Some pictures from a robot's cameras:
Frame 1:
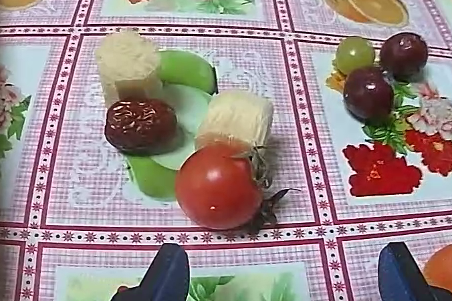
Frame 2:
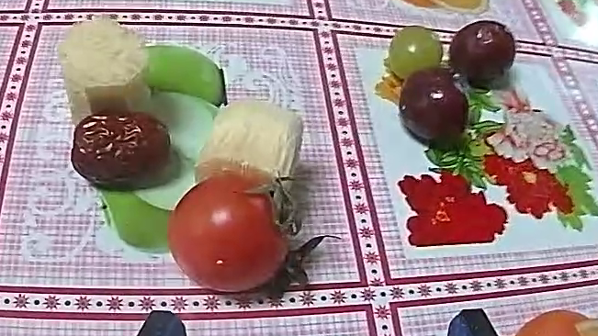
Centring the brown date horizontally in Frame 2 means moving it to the right.
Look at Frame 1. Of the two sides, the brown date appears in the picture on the left.
